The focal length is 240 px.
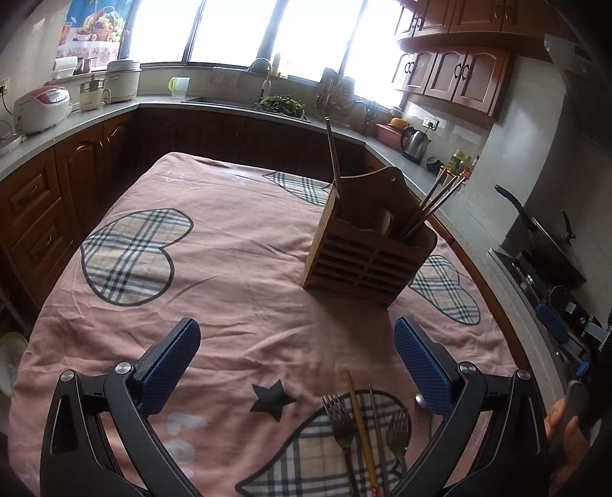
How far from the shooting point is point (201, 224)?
37.1 centimetres

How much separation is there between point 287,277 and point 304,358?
0.408 ft

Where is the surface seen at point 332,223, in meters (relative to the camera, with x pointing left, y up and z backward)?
(-0.043, 0.031, -0.265)

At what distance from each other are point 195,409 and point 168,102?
151.5 cm

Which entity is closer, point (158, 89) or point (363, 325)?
point (363, 325)

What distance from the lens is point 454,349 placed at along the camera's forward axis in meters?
0.30

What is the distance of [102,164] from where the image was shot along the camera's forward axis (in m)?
0.86

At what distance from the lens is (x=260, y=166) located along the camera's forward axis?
53.61 inches

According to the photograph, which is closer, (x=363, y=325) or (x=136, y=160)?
(x=363, y=325)

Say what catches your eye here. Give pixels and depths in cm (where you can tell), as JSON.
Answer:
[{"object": "wooden handle", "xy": [334, 161], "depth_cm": 27.0}, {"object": "wooden slatted utensil holder", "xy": [367, 252], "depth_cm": 28.4}, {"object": "wooden chopstick", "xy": [362, 432], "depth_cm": 18.2}, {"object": "pan", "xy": [543, 237]}, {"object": "pink tablecloth", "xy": [237, 268], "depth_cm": 31.8}, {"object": "kettle", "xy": [415, 145], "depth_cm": 130.9}]

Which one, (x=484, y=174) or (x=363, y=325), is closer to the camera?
(x=363, y=325)

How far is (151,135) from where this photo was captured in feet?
3.69

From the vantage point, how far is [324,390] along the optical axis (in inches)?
8.57

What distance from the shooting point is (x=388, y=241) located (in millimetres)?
270

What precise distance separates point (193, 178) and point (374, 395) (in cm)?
52.7

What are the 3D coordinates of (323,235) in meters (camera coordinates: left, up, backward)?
(-0.033, 0.018, -0.276)

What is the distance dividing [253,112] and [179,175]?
894 mm

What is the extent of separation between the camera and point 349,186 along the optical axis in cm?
29.7
